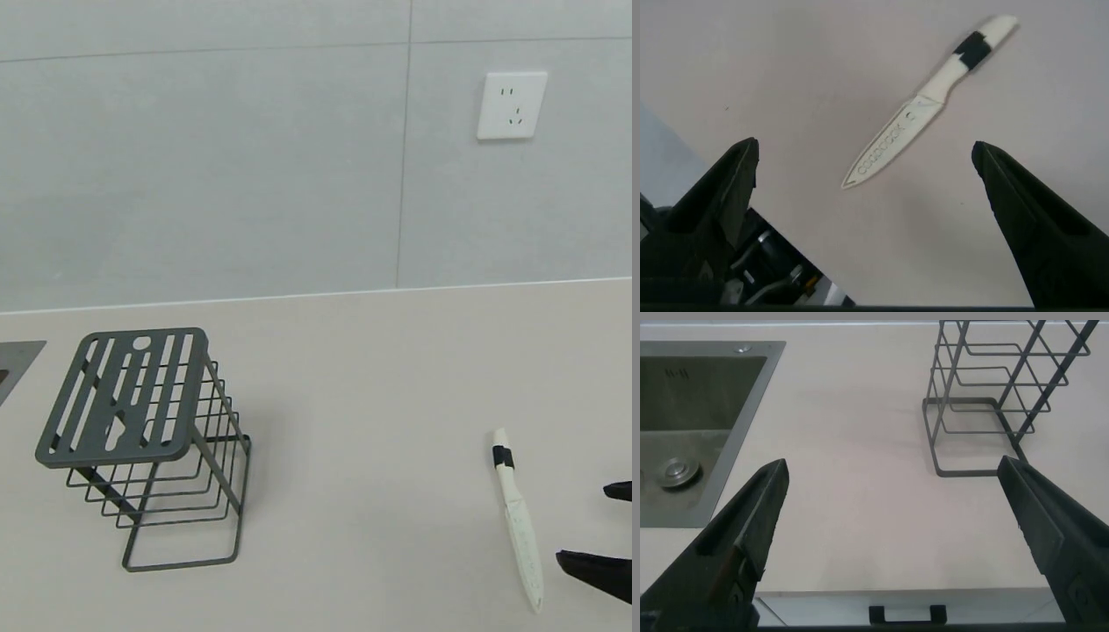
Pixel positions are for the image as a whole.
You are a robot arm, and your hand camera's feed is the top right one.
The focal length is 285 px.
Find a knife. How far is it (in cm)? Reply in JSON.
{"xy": [925, 103], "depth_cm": 24.2}
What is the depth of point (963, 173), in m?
0.231
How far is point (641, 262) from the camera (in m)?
0.064
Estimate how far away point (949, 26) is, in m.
0.251
